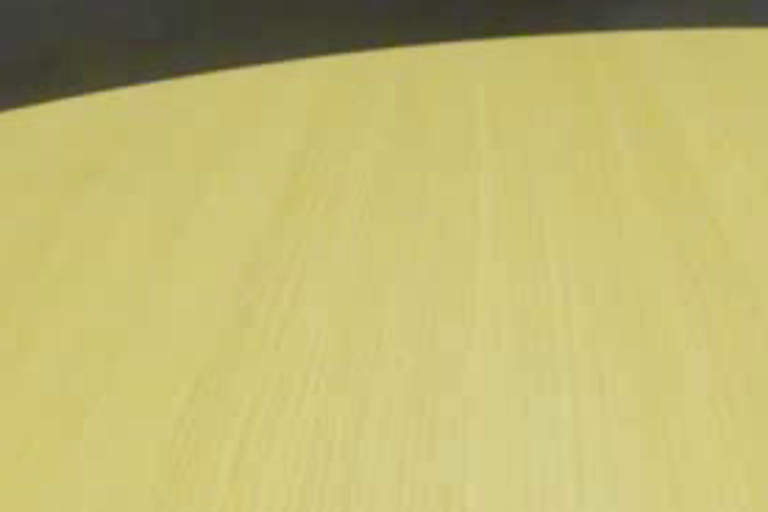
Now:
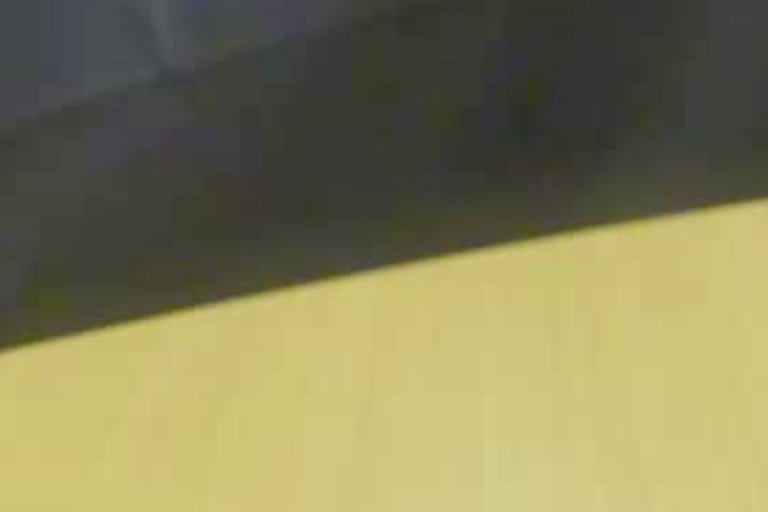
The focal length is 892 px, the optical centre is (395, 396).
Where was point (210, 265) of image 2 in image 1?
[124, 76]
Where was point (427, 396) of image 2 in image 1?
[383, 176]
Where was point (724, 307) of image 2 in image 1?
out of view
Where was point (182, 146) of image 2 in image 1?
out of view
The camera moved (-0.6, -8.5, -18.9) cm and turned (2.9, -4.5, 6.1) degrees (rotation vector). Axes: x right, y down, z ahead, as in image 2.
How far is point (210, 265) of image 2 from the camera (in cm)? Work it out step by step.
Same point in image 1: (124, 76)
Lens distortion: too large to triangulate
Depth ≈ 85.5 cm
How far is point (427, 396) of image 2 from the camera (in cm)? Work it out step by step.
Same point in image 1: (383, 176)
Lens distortion: too large to triangulate
Depth ≈ 55.0 cm
